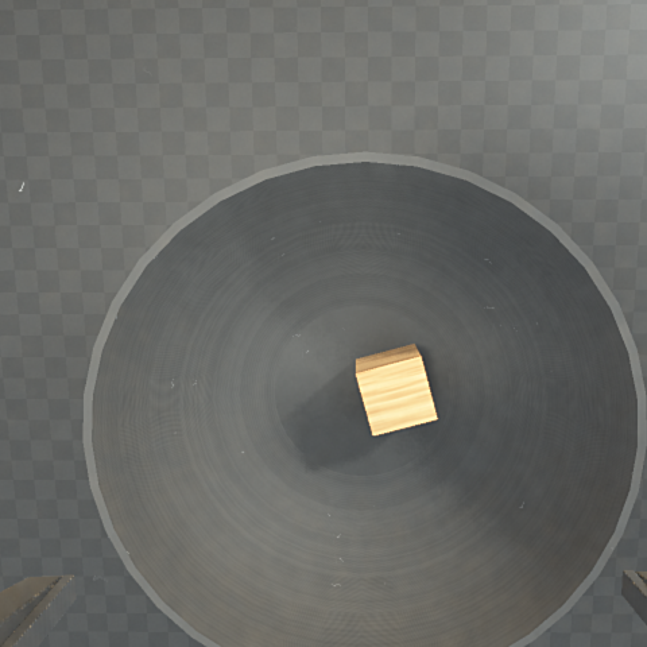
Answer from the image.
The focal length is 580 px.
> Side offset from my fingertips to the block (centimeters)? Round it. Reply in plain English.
Maybe 2 centimetres to the right.
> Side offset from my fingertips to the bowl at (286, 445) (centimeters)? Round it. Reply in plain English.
Maybe 3 centimetres to the left.
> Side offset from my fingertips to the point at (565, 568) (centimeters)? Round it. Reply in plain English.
Maybe 8 centimetres to the right.
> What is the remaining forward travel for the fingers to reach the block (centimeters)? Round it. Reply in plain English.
I'd say 12 centimetres.
